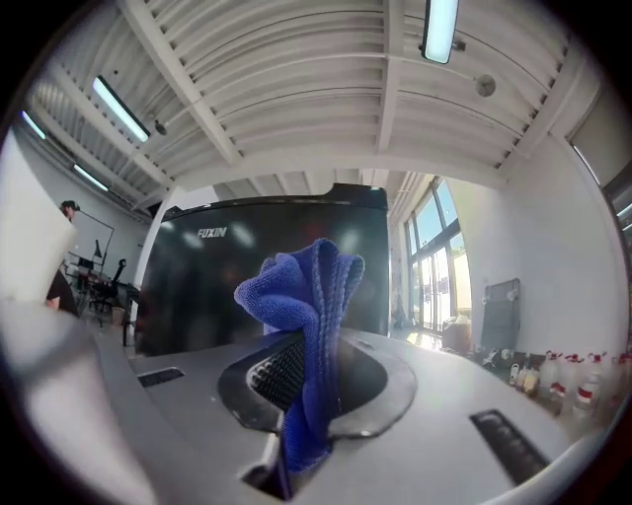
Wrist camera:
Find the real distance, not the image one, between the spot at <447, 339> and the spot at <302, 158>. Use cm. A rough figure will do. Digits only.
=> 408
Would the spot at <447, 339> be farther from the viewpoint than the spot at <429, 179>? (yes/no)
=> no
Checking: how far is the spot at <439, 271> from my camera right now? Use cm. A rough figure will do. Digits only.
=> 357
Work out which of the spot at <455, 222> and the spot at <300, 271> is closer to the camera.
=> spot at <300, 271>
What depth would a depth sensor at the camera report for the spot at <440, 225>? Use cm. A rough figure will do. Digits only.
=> 355
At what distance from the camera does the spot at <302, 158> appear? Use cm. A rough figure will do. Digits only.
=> 163
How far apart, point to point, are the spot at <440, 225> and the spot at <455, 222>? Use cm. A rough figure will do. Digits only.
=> 71
